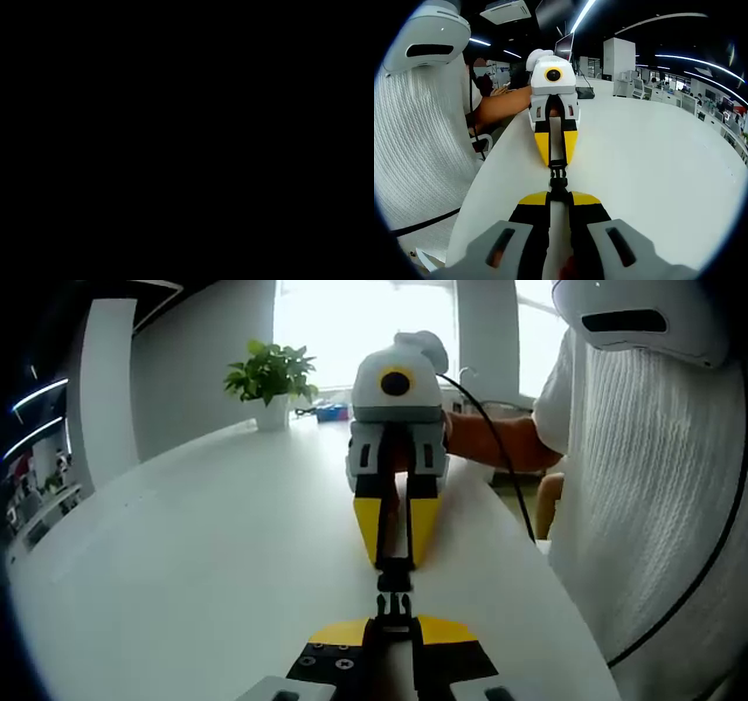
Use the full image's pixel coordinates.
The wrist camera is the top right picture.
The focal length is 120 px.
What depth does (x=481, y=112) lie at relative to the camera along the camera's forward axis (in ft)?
1.06

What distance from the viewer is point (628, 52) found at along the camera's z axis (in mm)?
3311

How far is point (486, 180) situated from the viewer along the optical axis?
0.14 m

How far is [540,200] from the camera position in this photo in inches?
3.68

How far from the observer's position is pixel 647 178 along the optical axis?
0.452ft

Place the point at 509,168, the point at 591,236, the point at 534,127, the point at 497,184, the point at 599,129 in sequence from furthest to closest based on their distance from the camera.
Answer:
the point at 599,129, the point at 534,127, the point at 509,168, the point at 497,184, the point at 591,236

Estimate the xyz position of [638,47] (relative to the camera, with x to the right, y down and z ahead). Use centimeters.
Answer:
(327.4, -388.3, 329.8)

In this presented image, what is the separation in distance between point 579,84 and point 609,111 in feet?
5.53

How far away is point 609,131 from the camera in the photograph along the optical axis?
260mm

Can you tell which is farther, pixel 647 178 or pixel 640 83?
pixel 640 83

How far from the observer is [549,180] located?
0.492ft

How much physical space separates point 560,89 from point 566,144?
0.332 ft

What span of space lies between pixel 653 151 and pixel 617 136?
0.08 meters

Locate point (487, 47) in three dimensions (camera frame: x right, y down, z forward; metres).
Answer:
(-2.906, -3.728, 3.245)

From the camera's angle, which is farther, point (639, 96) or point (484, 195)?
point (639, 96)

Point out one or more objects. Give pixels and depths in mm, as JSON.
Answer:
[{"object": "small black plastic buckle", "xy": [558, 175], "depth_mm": 157}, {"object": "white table", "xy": [654, 163], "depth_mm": 160}]

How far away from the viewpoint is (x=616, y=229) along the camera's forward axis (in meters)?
0.05

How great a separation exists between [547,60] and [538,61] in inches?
0.72
